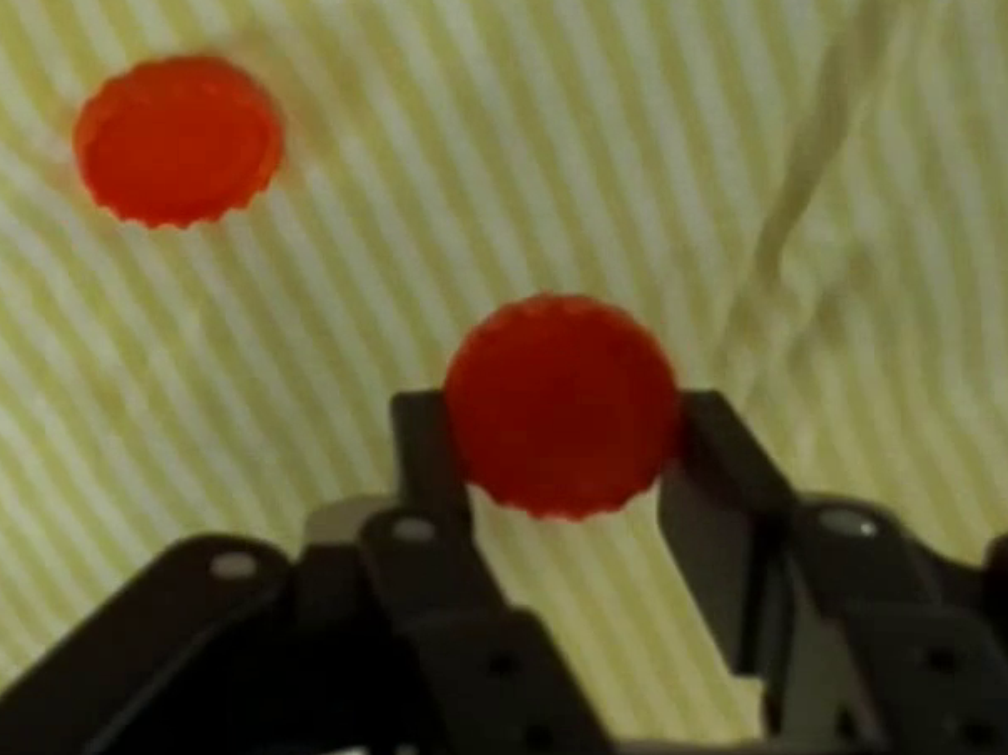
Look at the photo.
Prompt: What's the grasp width for the orange-red chip in centimetres?
Response: 2.8 cm.

Prompt: What is the depth value of the orange-red chip in centimetres?
Response: 15.1 cm.

